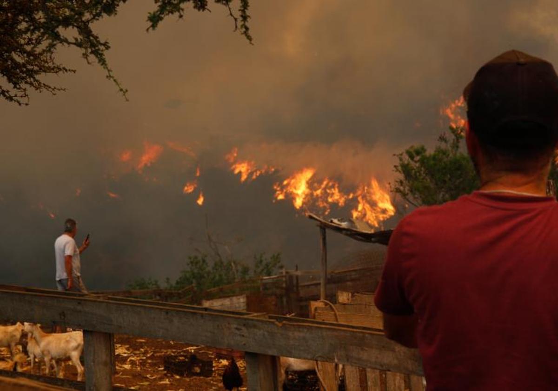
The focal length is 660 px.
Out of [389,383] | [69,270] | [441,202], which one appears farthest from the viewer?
[441,202]

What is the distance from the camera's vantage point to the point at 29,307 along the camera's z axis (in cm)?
487

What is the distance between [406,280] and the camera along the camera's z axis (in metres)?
1.74

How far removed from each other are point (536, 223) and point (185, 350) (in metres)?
11.5

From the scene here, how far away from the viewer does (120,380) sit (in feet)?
30.7

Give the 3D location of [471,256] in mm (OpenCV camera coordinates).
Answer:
(473, 149, 1623)

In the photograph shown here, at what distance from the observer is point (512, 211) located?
5.41 feet

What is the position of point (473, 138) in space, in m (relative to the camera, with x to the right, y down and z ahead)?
(0.53, -0.16, 1.81)

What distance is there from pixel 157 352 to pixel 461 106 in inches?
2778

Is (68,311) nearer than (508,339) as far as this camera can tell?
No

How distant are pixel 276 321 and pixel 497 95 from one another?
8.00ft

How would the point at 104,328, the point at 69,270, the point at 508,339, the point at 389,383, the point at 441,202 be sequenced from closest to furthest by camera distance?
the point at 508,339, the point at 104,328, the point at 389,383, the point at 69,270, the point at 441,202

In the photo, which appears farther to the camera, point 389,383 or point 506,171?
point 389,383

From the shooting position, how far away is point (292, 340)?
12.2 ft

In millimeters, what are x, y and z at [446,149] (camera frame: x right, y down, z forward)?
(8041, -2225, 31734)

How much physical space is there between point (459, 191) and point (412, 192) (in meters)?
2.12

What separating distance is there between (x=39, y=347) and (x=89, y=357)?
4790mm

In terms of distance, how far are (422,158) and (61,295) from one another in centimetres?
2728

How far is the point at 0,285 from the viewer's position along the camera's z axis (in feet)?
21.5

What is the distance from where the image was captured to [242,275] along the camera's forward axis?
25812 millimetres

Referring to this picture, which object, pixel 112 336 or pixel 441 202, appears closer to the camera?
pixel 112 336

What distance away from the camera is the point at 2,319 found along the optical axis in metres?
4.99

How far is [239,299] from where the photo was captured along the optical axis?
15.6m
